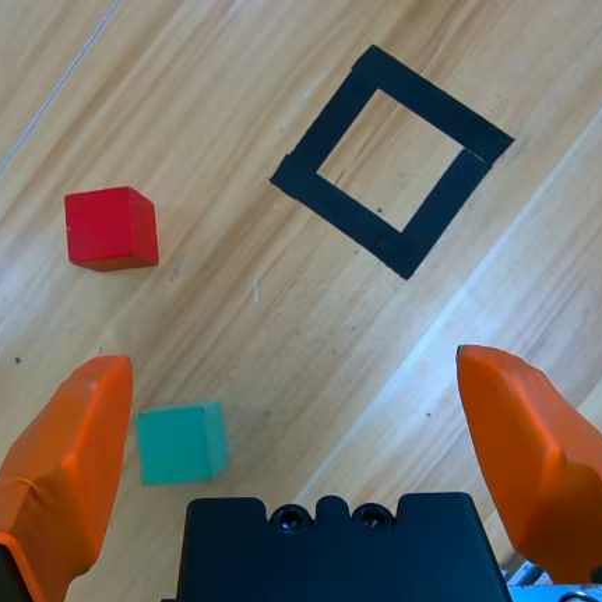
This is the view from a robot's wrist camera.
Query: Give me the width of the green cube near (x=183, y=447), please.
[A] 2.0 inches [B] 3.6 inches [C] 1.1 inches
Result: A
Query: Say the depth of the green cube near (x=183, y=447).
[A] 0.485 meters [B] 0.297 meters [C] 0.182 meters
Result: B
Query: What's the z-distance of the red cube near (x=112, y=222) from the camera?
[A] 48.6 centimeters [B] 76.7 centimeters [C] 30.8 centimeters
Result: C
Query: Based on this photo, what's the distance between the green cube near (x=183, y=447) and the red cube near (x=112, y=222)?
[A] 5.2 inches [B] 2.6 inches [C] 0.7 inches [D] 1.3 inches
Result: A
